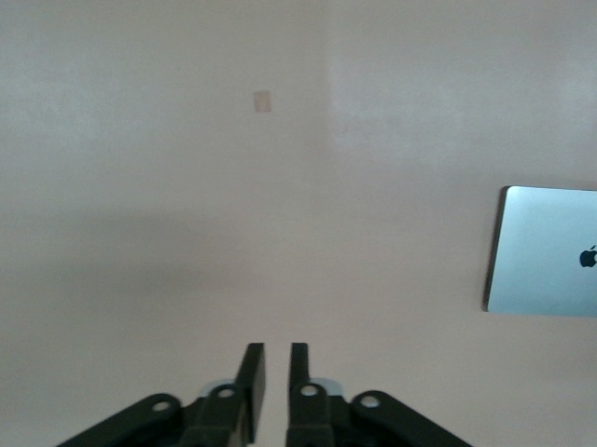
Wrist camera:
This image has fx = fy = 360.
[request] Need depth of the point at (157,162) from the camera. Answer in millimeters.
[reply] I'd say 537 millimeters.
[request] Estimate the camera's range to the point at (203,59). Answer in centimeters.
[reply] The depth is 51.2 centimeters.
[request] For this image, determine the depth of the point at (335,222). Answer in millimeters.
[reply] Maybe 563 millimeters.
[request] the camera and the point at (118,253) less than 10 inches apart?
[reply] No
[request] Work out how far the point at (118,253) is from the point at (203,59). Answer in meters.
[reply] The distance is about 0.321 meters.
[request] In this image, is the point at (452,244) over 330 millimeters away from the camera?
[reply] Yes
